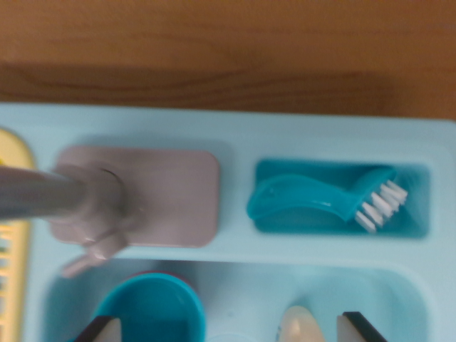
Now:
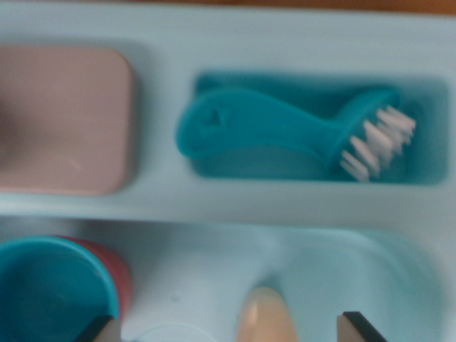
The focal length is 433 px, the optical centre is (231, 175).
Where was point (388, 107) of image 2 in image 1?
[388, 182]
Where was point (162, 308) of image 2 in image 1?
[221, 322]
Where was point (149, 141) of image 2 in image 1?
[226, 208]
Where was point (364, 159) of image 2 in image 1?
[372, 218]
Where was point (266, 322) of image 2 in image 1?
[306, 332]
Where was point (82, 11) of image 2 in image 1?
[180, 121]
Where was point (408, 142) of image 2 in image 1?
[403, 203]
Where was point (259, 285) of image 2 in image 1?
[293, 304]
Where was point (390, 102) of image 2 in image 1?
[389, 178]
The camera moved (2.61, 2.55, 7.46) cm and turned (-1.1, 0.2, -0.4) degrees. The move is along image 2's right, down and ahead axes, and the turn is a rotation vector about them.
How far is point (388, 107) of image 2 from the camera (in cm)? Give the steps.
In image 1: (388, 182)
Lens distortion: small
Corrected for the turn = (388, 182) rotated by (1.1, -0.2, 0.4) degrees = (386, 175)
Disparity in y = 175 − 107 = 68 px
Pixels from centre = 175 − 175 = 0 px
Depth = (focal length × move down − pixels from centre × move ahead) / disparity = (433 × 2.55 − 0 × 7.46) / 68 = (1104.15 − 0) / 68 = 1104.15 / 68 = 16.2 cm
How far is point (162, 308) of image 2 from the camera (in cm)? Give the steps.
In image 1: (221, 322)
Lens distortion: small
Corrected for the turn = (221, 322) rotated by (1.1, -0.2, 0.4) degrees = (219, 313)
Disparity in x = 219 − 162 = 57 px
Pixels from centre = 219 − 231 = -12 px
Depth = (focal length × move right − pixels from centre × move ahead) / disparity = (433 × 2.61 − (-12) × 7.46) / 57 = (1130.13 − (-89.52)) / 57 = 1219.65 / 57 = 21.4 cm
